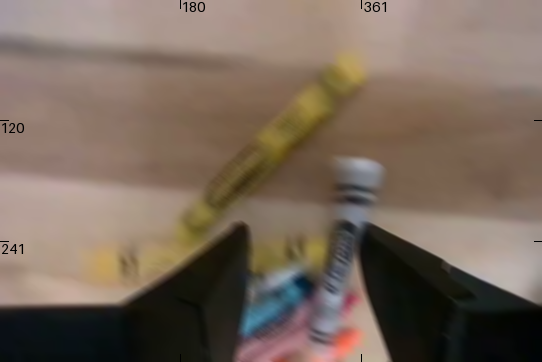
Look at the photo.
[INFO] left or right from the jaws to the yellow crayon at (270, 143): Left.
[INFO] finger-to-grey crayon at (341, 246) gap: 13 millimetres.
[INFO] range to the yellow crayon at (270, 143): 94 millimetres.
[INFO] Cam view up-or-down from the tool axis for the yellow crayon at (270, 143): Up.
